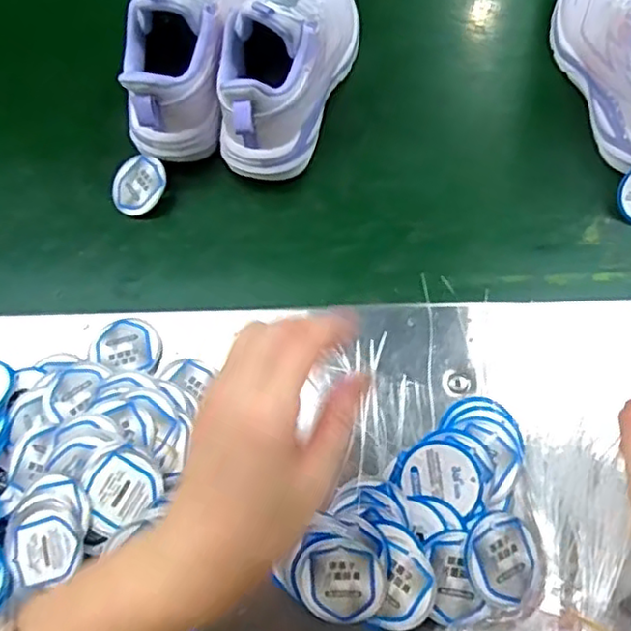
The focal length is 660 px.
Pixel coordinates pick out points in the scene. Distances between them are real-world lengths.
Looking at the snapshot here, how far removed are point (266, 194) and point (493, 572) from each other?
0.315 m

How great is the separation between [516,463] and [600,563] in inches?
2.66

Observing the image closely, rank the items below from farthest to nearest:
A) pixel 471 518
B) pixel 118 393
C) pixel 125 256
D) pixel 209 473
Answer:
pixel 125 256 > pixel 118 393 > pixel 471 518 > pixel 209 473

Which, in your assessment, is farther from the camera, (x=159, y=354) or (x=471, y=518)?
(x=159, y=354)

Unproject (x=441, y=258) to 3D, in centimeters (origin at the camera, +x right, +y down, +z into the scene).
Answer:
(9.5, -4.3, 49.4)

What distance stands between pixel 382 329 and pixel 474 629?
0.607ft

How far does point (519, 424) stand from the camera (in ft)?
1.369

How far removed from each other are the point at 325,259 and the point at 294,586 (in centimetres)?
22.9

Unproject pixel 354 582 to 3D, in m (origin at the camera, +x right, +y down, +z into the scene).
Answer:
(0.022, 0.148, 0.375)

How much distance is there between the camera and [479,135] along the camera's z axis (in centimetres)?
53.5

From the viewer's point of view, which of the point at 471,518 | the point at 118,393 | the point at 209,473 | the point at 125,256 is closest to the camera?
the point at 209,473

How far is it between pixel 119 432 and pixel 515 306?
10.71 inches

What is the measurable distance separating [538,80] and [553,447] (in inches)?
12.54

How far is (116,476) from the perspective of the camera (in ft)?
1.296

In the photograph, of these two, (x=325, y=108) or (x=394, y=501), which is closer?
(x=394, y=501)

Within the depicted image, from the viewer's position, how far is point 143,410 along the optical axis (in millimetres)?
418

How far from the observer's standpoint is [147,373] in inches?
17.20

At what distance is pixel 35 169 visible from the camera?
21.21 inches

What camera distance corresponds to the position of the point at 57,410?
16.68 inches

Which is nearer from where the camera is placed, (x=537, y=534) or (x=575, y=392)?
(x=537, y=534)

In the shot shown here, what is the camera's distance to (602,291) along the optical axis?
47.2 centimetres

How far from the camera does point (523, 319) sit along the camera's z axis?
0.448 m

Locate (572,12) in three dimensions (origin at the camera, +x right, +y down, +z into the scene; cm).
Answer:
(21.3, -25.1, 52.8)
